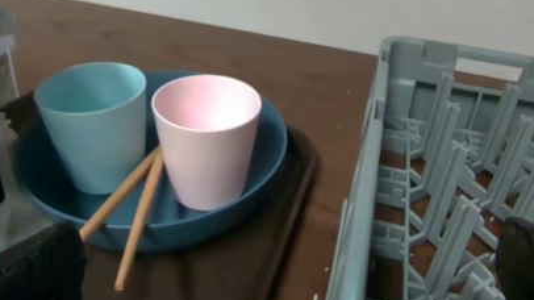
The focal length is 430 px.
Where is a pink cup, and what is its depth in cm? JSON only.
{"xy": [207, 104], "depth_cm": 32.7}
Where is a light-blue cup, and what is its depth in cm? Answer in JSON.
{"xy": [92, 96], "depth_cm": 33.3}
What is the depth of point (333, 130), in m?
0.435
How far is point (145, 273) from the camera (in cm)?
27.6
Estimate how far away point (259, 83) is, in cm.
51.1
